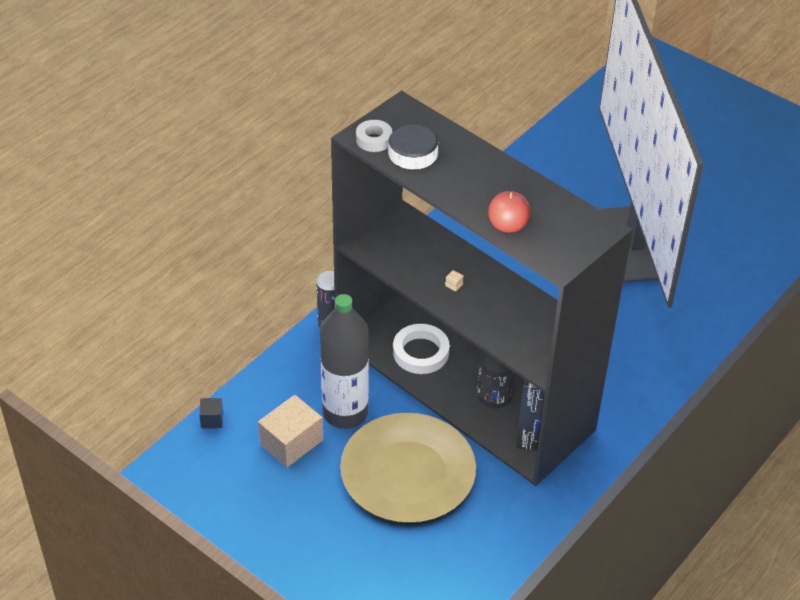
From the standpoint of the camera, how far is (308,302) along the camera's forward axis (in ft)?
12.69

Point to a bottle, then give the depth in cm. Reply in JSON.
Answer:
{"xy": [344, 365], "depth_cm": 268.8}

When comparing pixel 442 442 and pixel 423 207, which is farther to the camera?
pixel 423 207

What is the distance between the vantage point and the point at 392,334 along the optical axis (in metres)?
2.98

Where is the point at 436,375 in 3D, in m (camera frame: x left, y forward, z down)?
(-0.072, 2.908, 0.148)

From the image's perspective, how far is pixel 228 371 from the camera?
12.152 ft

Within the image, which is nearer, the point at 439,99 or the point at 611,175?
the point at 611,175

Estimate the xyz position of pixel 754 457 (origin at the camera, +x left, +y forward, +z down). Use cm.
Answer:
(-81.6, 341.1, 36.2)

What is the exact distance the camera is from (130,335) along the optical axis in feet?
12.40

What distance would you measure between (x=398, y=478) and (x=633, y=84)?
36.70 inches

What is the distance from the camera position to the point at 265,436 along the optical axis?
275.4 cm

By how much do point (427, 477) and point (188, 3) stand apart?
2.49 meters

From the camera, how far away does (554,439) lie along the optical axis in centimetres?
268.2

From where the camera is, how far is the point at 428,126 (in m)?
2.61

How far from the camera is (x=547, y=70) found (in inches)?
179.15

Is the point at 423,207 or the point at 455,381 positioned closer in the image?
the point at 455,381

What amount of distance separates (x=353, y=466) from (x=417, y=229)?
0.46 meters

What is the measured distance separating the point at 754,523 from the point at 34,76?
8.218 ft
